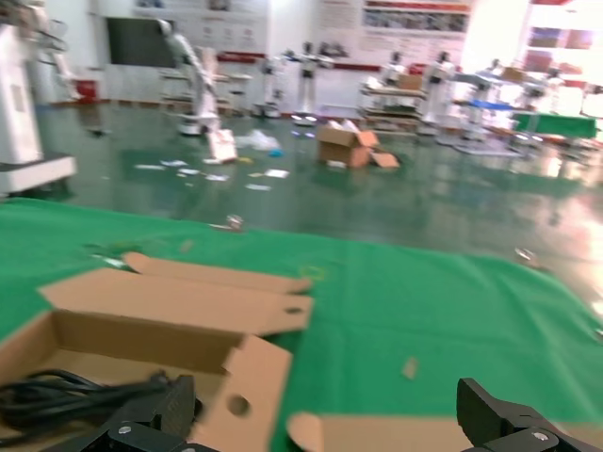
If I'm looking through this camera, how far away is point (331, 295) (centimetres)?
The distance between the lens and point (331, 295) is 58.5 cm.
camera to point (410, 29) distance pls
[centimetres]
From the viewpoint of this photo, point (410, 29) is 554.8 cm away.
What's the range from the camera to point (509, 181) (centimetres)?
The picture puts point (509, 181) at a depth of 410.9 cm.
